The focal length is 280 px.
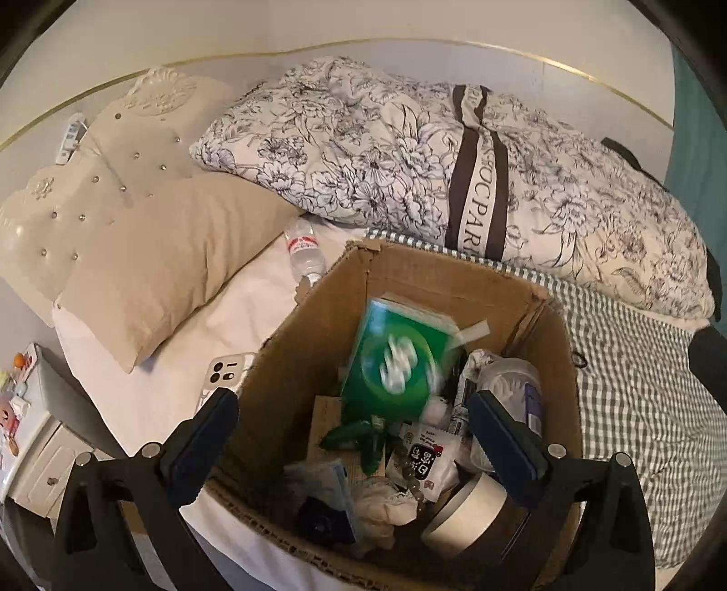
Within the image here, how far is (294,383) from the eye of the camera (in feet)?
0.73

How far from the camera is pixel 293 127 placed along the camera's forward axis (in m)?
0.56

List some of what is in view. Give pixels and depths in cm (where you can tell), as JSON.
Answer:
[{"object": "floral duvet", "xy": [431, 172], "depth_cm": 48.0}, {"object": "white nightstand", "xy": [41, 460]}, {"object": "tufted headboard", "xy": [114, 150]}, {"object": "beige pillow", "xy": [158, 267], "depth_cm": 35.7}, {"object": "blurred green tissue pack", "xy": [400, 359], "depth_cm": 22.8}, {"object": "white phone", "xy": [224, 375], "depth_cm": 32.8}]

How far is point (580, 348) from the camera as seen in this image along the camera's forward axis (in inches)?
13.49

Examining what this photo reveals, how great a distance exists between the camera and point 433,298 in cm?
29.5

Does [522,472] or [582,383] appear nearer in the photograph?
[522,472]

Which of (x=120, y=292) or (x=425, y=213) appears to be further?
(x=425, y=213)

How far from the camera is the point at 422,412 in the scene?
0.839 ft

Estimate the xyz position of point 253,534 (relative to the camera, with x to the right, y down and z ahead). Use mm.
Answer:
(-98, 219, 197)

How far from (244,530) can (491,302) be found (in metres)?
0.34

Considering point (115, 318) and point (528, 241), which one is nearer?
point (115, 318)

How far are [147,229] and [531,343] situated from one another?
1.971 feet

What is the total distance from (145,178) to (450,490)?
3.686ft

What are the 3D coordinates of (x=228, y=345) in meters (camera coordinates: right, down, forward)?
(-0.179, 0.048, 0.373)

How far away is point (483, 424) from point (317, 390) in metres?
0.21

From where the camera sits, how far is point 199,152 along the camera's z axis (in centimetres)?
55.6

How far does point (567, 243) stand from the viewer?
40.6 cm

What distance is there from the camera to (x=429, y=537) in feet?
0.51
